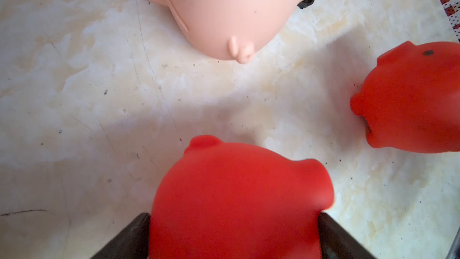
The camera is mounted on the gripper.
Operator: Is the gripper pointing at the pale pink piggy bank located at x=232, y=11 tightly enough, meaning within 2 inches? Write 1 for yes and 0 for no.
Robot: 0
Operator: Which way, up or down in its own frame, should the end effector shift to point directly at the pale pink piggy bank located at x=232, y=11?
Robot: up
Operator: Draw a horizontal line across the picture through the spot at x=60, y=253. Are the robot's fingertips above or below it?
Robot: above
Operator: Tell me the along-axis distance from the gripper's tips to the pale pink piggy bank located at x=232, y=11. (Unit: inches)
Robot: 2.4 inches
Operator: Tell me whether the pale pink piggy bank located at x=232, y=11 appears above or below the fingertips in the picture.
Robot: above
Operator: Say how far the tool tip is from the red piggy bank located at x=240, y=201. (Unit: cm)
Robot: 2.5 centimetres
